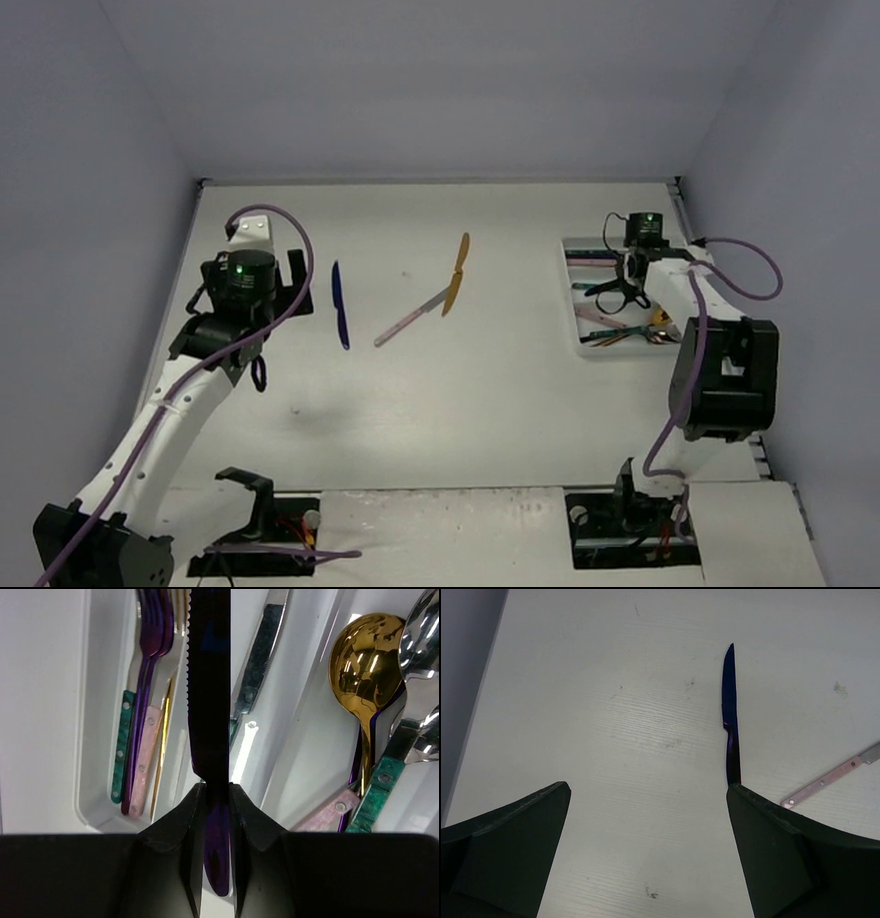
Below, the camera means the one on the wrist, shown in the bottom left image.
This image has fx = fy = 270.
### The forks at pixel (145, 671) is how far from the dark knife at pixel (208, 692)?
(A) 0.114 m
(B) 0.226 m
(A)

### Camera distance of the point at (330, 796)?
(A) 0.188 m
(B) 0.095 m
(A)

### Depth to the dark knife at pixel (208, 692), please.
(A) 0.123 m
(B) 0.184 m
(A)

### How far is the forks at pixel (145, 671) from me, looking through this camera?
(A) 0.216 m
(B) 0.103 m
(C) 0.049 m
(A)

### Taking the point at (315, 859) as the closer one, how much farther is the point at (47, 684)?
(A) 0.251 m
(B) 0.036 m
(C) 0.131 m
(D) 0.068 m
(A)

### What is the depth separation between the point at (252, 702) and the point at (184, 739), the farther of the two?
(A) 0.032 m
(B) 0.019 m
(A)

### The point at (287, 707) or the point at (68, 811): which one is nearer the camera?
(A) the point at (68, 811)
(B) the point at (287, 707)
(B)

